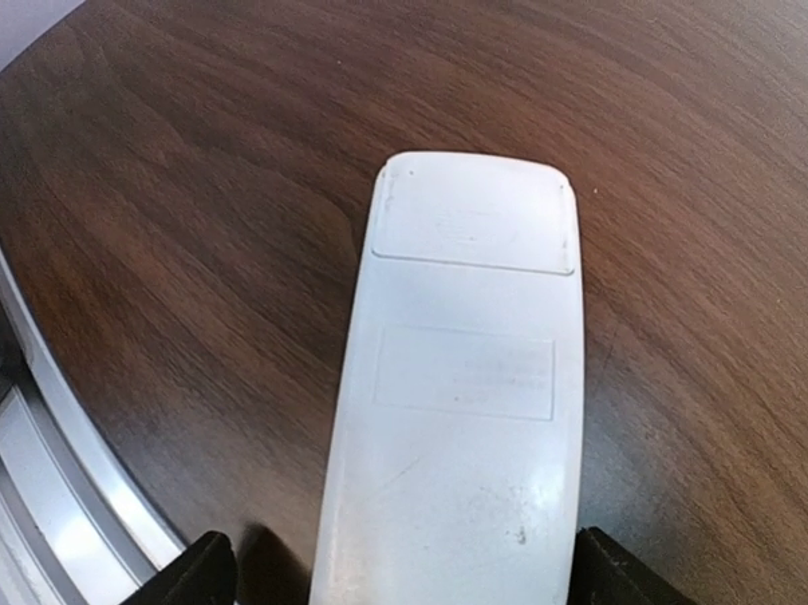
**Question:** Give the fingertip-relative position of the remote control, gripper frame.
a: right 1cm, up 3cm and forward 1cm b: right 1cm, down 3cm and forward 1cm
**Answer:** a

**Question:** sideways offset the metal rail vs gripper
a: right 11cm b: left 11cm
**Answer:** b

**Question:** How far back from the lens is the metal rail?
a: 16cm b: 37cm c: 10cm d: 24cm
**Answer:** c

